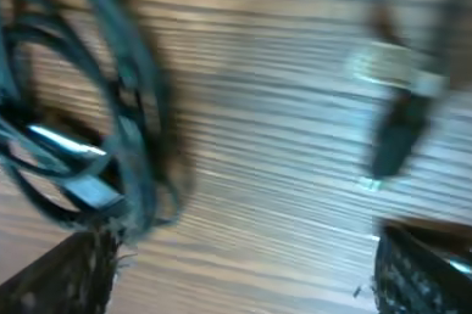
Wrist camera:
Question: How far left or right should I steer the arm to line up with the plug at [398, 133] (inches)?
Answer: Looks like 1.6in right.

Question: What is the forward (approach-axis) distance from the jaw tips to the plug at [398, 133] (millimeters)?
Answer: 26mm from the fingertips.

